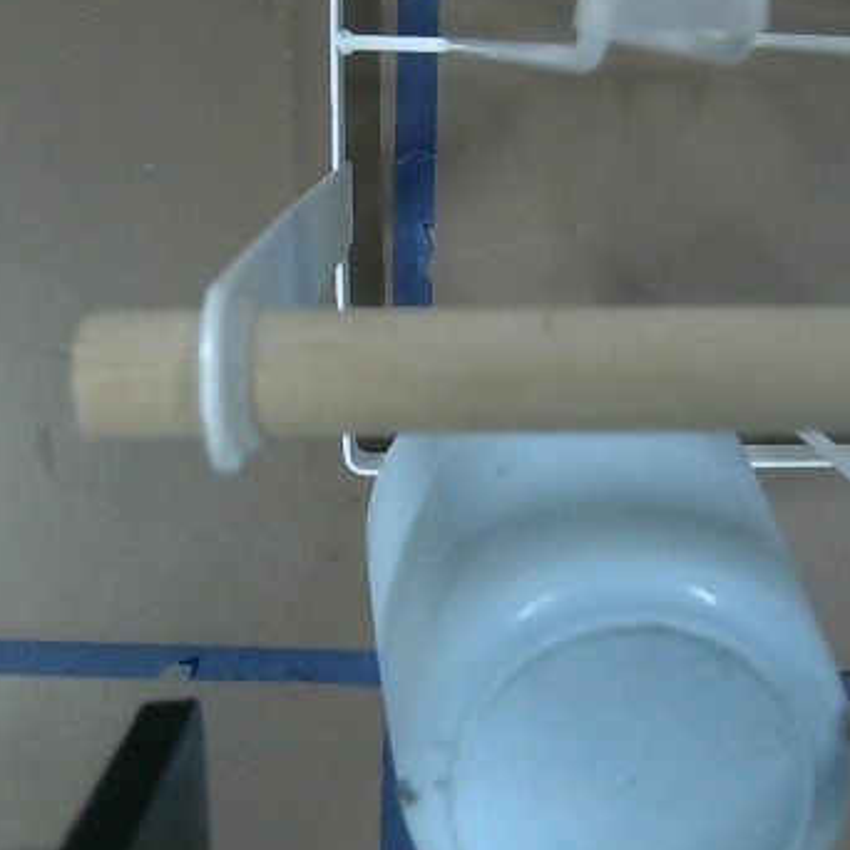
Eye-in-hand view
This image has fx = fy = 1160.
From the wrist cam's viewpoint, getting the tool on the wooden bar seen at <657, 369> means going up.
